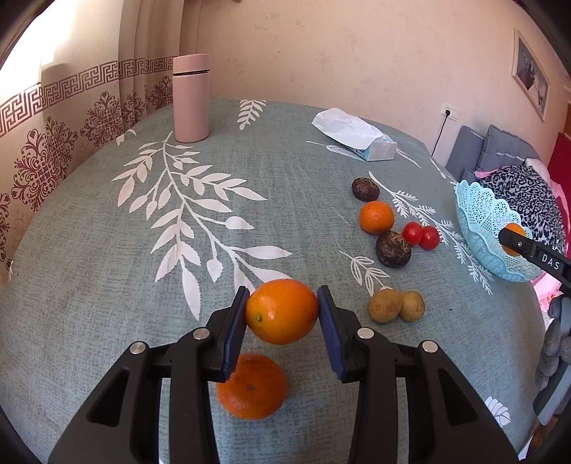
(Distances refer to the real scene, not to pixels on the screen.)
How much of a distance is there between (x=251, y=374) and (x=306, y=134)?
424mm

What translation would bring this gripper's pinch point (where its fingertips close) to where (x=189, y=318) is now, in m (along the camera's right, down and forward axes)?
(-0.066, 0.024, 0.008)

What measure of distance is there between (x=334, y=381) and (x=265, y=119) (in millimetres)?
472

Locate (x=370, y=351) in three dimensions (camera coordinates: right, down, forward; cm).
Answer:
(2.9, 3.9, 6.3)

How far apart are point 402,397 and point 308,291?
115 mm

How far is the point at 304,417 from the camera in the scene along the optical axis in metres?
0.100

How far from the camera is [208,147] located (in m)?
0.318

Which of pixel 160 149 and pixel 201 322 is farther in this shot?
pixel 160 149

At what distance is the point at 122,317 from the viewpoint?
124 mm

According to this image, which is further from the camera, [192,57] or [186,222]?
[192,57]

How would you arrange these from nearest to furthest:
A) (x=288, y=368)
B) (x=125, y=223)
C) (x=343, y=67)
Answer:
(x=288, y=368)
(x=125, y=223)
(x=343, y=67)

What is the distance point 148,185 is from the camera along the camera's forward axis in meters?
0.234

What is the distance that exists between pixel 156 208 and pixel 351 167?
28.7 centimetres

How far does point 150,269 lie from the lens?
0.160m

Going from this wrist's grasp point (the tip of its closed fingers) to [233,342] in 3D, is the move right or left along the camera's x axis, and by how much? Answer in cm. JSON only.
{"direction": "left", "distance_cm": 1.9}

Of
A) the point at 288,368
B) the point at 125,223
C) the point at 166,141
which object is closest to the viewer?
the point at 288,368

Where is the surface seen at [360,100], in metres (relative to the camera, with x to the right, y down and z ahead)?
(0.420, -0.725, 0.968)

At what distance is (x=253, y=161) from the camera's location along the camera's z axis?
0.983 ft

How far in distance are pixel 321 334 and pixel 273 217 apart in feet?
0.420

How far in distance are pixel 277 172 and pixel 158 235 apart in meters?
0.174

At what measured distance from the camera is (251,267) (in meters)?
0.181

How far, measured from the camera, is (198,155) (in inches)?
11.68

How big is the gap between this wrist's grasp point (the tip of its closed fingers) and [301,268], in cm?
6.0

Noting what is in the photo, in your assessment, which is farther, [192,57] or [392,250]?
[192,57]

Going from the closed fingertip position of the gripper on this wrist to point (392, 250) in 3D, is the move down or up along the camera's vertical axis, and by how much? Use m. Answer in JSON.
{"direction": "up", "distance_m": 0.021}

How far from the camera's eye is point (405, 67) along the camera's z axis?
804mm

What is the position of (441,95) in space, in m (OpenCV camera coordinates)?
(0.999, -0.882, 0.899)
